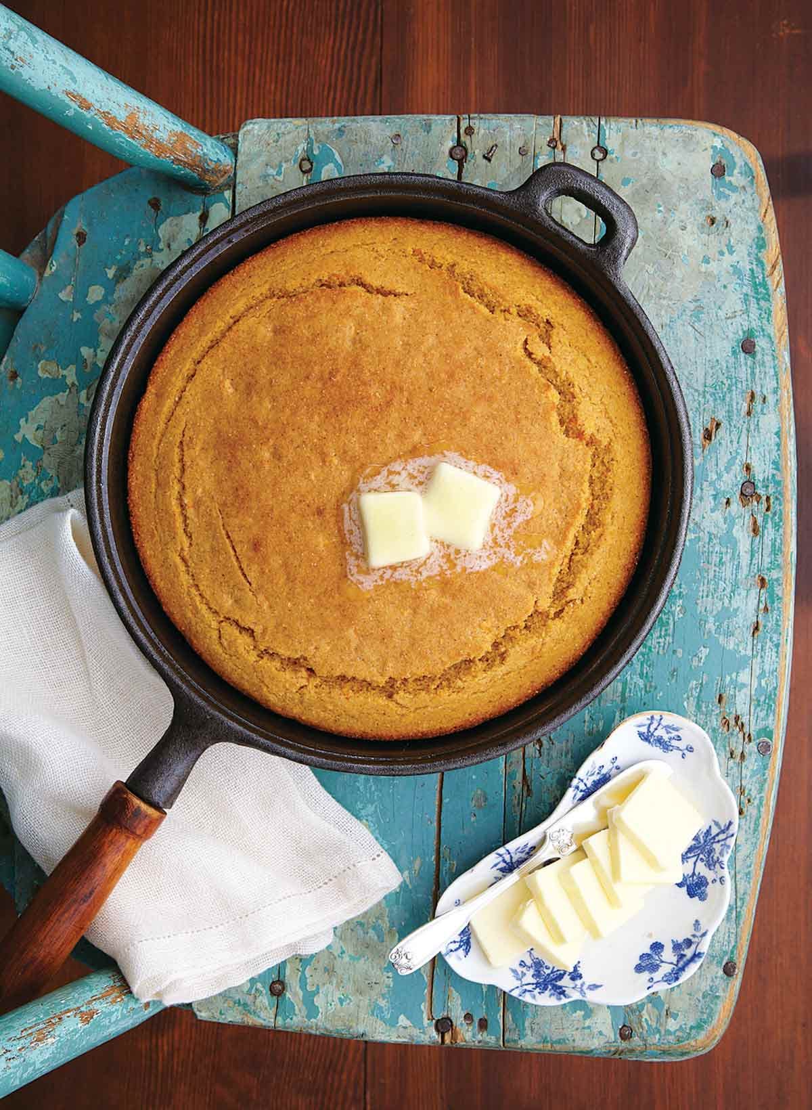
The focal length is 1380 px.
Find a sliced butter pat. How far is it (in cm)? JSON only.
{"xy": [557, 899], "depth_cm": 68.8}
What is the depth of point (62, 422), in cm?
71.7
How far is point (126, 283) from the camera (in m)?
0.71
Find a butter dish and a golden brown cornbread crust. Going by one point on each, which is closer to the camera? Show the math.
Butter dish: pixel (662, 908), depth ≈ 70.4 cm
Golden brown cornbread crust: pixel (350, 409), depth ≈ 60.1 cm
Depths: 60.1 < 70.4
Closer: golden brown cornbread crust
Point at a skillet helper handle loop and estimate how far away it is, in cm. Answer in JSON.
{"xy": [593, 201], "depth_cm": 59.5}
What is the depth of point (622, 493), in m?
0.62
